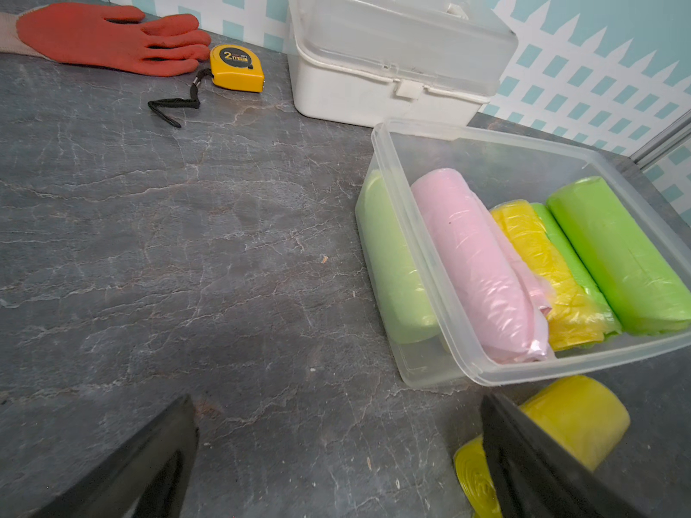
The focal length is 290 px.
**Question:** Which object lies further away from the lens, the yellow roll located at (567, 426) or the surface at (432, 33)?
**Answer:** It would be the surface at (432, 33).

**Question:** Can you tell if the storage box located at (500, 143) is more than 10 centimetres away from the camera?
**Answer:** Yes

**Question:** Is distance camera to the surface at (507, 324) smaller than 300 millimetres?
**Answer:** Yes

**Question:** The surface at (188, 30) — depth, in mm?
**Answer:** 345 millimetres, roughly.

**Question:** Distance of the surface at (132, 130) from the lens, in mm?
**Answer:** I'd say 265 millimetres.

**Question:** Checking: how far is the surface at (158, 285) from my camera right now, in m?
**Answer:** About 0.204 metres.

